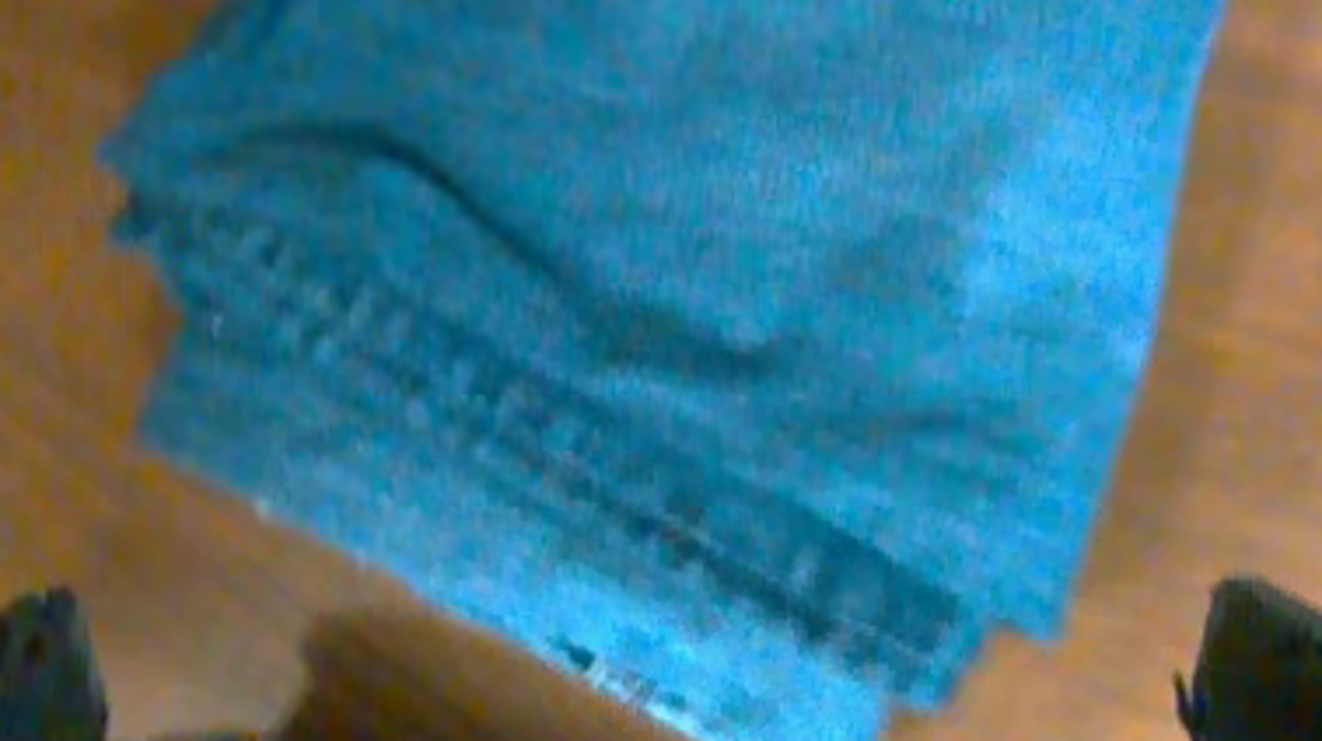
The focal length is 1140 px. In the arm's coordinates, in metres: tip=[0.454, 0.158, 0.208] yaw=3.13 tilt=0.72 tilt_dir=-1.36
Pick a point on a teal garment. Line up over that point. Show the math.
Teal garment: pixel (648, 152)
Where the gripper would land: (796, 571)
Error right in the image: about -0.033 m
Error up in the image: about 0.099 m
Image right, in the arm's axes = (cos(yaw), sin(yaw)) = (cos(3.13), sin(3.13)) = (-1.000, 0.012)
Image up, in the arm's axes = (-sin(yaw), cos(yaw)) = (-0.012, -1.000)
Move = error right * image right + error up * image up = -0.033 * (-1.000, 0.012) + 0.099 * (-0.012, -1.000) = (0.032, -0.099) m
Goal = tip + move = (0.454, 0.158) + (0.032, -0.099) = (0.486, 0.059) m
Length of the move = sqrt(0.032^2 + (-0.099)^2) = 0.104 m
Lined up before moving (within 0.02 m)? 0.104 >= 0.02, so no
